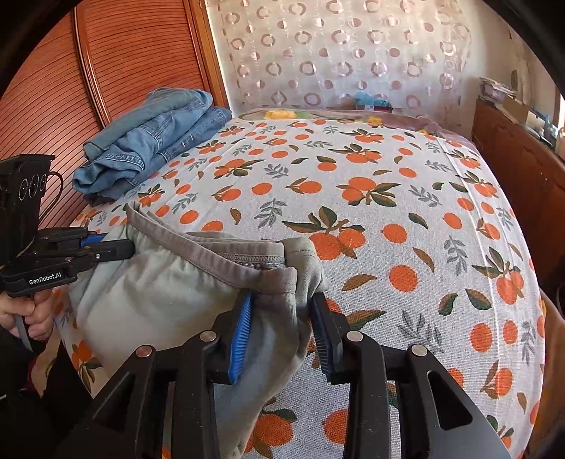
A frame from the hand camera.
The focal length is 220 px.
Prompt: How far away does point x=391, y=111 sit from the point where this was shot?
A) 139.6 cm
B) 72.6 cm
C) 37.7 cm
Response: A

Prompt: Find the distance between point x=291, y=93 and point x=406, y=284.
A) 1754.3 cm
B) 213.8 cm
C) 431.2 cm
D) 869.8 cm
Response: B

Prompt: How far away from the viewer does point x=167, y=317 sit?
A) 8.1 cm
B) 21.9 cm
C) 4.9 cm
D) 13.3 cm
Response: D

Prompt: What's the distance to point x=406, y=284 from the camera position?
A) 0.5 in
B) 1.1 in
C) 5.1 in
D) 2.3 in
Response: C

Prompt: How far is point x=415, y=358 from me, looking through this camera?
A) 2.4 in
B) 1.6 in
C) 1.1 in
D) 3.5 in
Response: A

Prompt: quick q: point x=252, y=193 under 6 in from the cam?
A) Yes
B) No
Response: B

